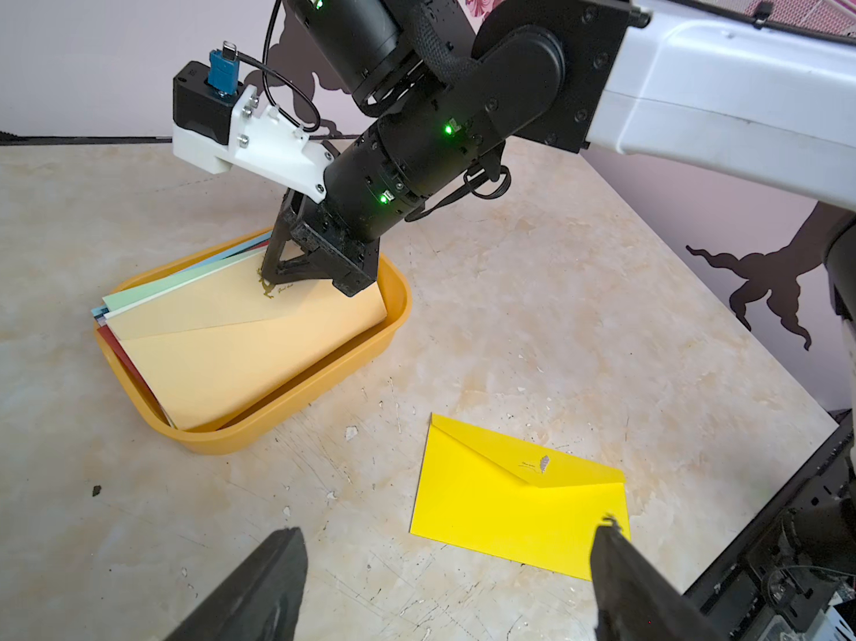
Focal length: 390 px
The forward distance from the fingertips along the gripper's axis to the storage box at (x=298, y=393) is 19.2 centimetres.
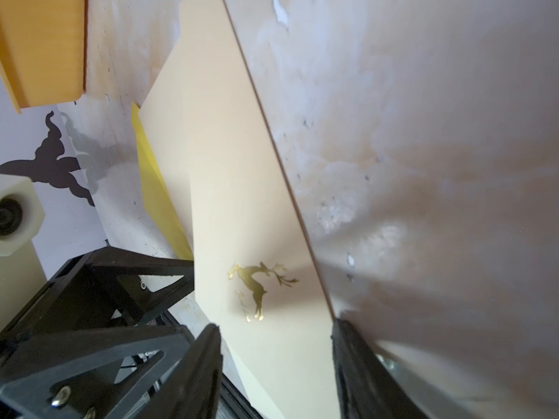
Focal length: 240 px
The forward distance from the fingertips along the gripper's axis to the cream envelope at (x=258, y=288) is 3.4 centimetres.
